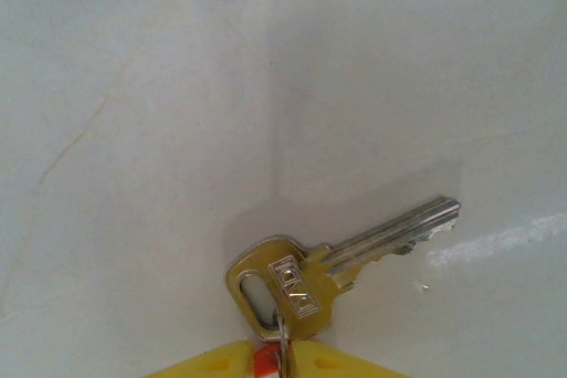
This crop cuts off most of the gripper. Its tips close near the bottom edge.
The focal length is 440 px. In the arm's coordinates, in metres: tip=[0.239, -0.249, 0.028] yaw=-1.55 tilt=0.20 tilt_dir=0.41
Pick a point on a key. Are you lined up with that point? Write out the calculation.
Key: pixel (336, 268)
Spot straight below the gripper: (274, 339)
Offset right in the image ≈ 0.013 m
Offset up in the image ≈ 0.019 m
Image right, in the arm's axes = (cos(yaw), sin(yaw)) = (cos(-1.55), sin(-1.55)) = (0.021, -1.000)
Image up, in the arm's axes = (-sin(yaw), cos(yaw)) = (1.000, 0.021)
Move = offset right · image right + offset up · image up = 0.013 · (0.021, -1.000) + 0.019 · (1.000, 0.021) = (0.019, -0.013) m
New position = tip + move = (0.239, -0.249) + (0.019, -0.013) = (0.258, -0.262) m
Length of the move = √(0.019² + (-0.013)²) = 0.023 m
Lined up (within 0.02 m)? 0.023 ≥ 0.02, so no
